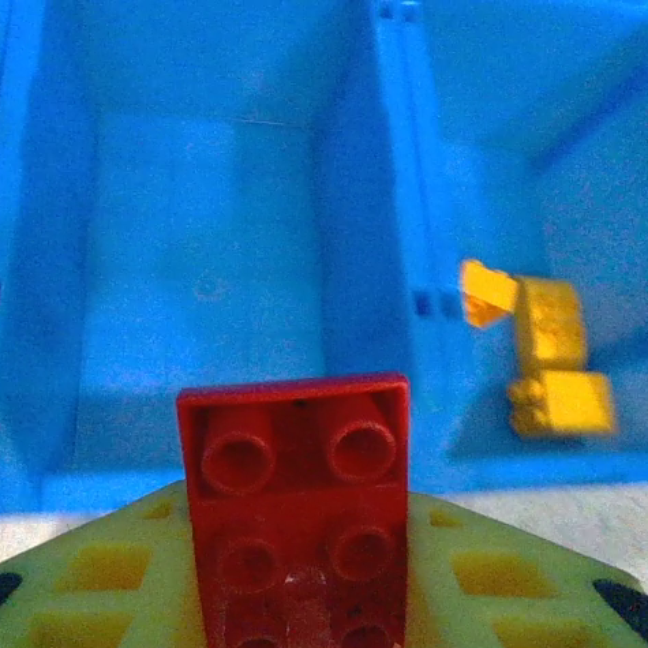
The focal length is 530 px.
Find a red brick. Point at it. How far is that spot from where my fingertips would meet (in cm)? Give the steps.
Where the fingertips would meet: pixel (303, 521), depth ≈ 9.3 cm
Red brick: pixel (296, 478), depth ≈ 7.0 cm
Forward = object depth − fingertip depth = 7.0 − 9.3 = -2.3 cm
Right of the fingertips ≈ -0.1 cm
Down from the fingertips ≈ -1.4 cm
Total distance = √(forward² + right² + down²) = √((-2.3)² + (-0.1)² + (-1.4)²) = 2.7 cm
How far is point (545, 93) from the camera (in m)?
0.309
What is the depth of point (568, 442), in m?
0.292
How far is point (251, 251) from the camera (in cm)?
30.0
